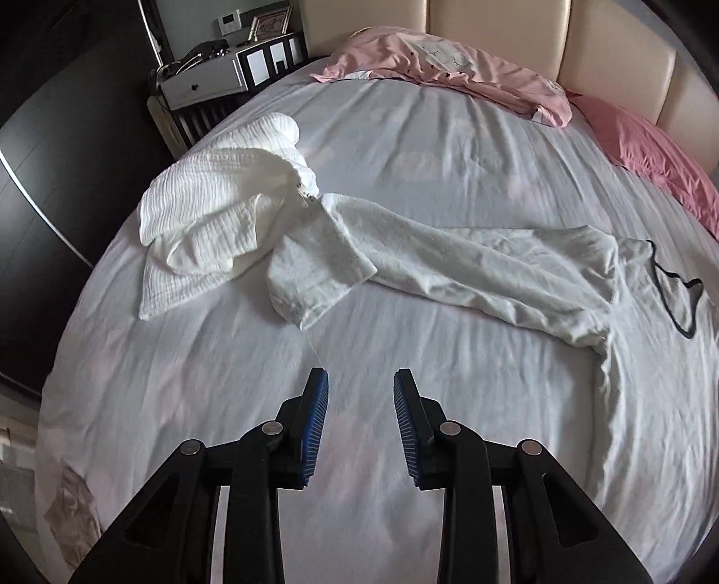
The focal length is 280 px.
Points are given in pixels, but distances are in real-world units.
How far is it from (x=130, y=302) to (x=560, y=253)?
50.1 centimetres

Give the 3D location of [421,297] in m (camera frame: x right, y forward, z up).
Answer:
(0.052, 0.229, 0.006)

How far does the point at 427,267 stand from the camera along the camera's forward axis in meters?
0.241

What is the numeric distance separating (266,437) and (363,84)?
2.312 ft

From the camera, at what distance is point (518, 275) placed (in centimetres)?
23.2

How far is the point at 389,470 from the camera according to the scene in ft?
0.543

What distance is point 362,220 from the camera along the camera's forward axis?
274mm

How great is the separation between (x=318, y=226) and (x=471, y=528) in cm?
23.8

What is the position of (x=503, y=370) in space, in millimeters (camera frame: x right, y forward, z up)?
(114, 193, -53)

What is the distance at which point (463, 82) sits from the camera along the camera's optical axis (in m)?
0.444

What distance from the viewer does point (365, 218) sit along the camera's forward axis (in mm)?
276

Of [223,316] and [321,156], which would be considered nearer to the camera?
[223,316]

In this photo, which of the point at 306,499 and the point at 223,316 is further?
the point at 223,316

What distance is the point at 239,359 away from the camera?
21.3 centimetres

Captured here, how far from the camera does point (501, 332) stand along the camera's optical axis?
208 mm

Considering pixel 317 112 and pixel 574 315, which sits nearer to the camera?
pixel 574 315

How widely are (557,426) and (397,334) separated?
6.18 inches

